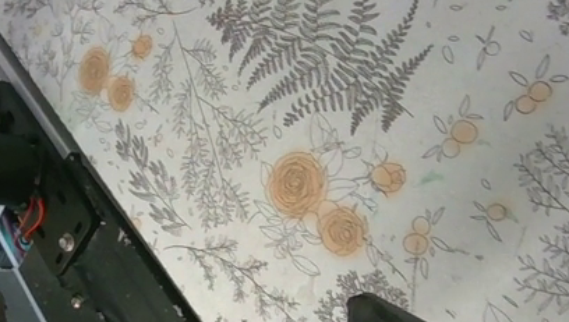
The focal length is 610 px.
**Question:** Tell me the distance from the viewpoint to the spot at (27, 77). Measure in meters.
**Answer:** Roughly 0.540 meters

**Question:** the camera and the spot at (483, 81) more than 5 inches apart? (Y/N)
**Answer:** Y

